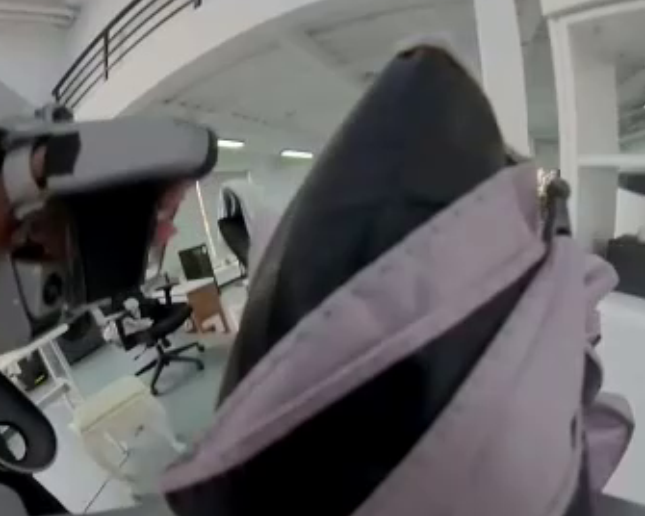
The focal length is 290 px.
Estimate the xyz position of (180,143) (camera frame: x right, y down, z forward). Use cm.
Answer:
(-6.5, -5.3, 13.5)

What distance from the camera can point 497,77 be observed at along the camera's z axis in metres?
1.40

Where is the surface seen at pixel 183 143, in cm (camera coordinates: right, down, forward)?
(-6.4, -5.3, 13.6)

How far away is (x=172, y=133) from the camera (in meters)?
0.13

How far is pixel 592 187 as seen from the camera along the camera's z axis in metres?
0.38

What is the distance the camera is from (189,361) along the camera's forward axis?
2.30 metres

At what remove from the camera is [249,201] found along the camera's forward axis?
140.8 centimetres

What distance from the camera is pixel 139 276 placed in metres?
0.16

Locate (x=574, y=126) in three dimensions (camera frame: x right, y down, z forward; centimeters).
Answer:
(37.1, -23.8, 34.8)

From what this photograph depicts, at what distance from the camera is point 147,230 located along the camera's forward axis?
15.4cm

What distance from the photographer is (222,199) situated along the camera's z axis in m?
1.45

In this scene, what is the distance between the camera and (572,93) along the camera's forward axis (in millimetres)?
340
